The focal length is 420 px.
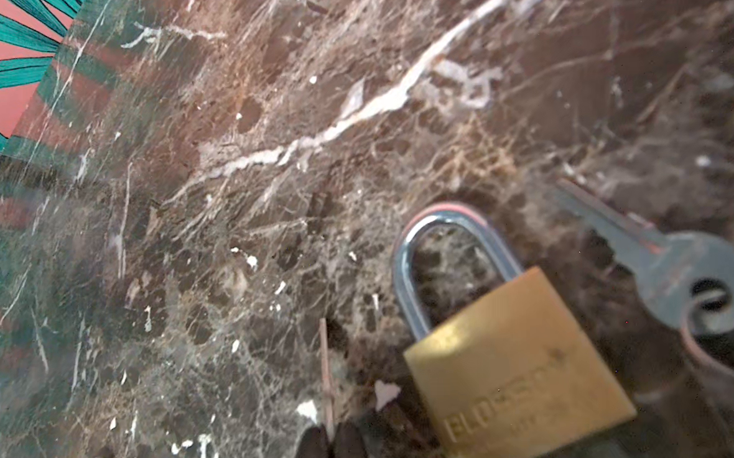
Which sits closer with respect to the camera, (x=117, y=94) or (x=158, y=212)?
(x=158, y=212)

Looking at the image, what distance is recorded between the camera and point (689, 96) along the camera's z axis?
0.271ft

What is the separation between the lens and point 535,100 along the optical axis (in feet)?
0.328

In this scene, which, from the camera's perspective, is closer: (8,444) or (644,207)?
(644,207)

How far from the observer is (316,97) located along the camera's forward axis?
0.148m

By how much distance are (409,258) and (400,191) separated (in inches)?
0.79

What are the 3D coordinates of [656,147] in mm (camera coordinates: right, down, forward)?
(54, -15, 84)

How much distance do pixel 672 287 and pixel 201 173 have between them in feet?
0.577

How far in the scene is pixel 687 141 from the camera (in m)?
0.082

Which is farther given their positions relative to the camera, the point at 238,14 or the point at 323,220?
the point at 238,14

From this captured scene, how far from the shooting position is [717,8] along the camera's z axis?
0.083 meters

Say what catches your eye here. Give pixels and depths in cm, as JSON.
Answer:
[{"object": "brass padlock", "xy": [515, 376], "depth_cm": 8.2}]

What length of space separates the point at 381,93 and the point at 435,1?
29mm

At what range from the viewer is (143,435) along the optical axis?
17.6cm

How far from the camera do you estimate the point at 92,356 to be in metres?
0.226

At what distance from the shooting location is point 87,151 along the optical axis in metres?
0.311

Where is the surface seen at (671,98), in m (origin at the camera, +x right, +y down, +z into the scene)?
(0.057, -0.023, 0.084)

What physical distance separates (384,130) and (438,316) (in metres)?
0.053
